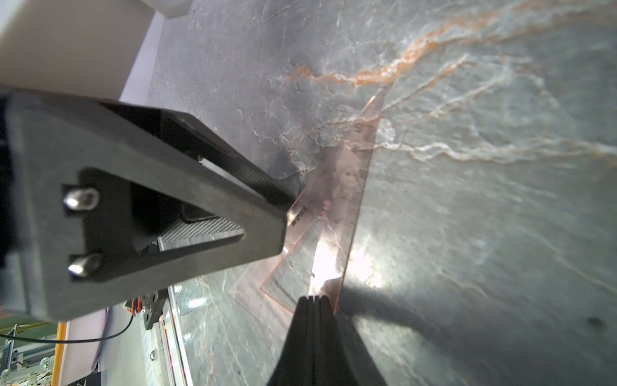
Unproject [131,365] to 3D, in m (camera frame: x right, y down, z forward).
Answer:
(-0.278, 0.258, 0.336)

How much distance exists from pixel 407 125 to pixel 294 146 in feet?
0.20

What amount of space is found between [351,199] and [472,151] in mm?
45

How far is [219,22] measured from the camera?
213mm

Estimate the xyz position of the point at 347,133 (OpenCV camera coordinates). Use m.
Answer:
(0.018, -0.024, 0.100)

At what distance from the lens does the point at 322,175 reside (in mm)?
108

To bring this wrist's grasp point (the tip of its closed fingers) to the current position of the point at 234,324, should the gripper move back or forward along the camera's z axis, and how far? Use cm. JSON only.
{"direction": "forward", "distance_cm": 5.6}

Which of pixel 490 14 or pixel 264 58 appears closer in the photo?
pixel 490 14

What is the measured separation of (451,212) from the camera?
0.230 ft

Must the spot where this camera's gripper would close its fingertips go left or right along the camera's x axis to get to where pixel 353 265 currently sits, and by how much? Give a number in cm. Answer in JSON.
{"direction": "right", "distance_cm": 1.8}

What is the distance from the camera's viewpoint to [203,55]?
0.24m

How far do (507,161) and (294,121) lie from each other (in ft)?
0.31

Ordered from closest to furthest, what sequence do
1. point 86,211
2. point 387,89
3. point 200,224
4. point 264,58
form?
point 86,211, point 387,89, point 200,224, point 264,58

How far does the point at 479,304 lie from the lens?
0.06 metres

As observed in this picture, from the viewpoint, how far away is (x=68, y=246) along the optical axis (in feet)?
0.21

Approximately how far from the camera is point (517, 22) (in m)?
0.06

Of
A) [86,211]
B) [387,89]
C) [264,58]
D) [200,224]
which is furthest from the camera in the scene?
[264,58]

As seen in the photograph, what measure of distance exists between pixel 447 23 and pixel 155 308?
0.35m

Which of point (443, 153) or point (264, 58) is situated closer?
point (443, 153)

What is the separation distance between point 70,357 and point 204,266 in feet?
2.34

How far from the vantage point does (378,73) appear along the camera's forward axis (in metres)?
0.09

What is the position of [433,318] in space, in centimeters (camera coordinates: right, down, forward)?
(4.1, 4.0, 7.1)

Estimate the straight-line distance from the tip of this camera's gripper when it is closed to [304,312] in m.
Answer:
0.02

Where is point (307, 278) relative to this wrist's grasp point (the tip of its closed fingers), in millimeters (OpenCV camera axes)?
(-2, -8, 14)

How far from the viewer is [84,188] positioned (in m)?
0.06

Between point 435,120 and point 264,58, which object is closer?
point 435,120
